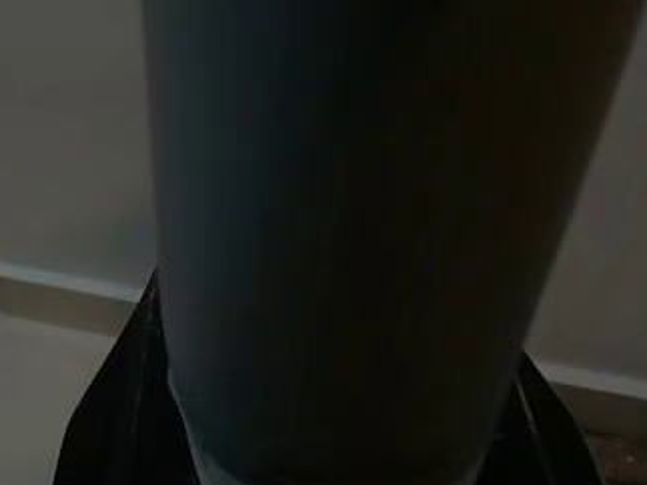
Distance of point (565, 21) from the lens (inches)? 1.9
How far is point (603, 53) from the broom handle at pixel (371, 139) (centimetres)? 1.6
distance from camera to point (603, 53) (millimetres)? 52
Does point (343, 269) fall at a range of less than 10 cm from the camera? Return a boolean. True
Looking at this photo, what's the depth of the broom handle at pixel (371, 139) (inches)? 2.0
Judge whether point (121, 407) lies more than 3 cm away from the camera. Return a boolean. True
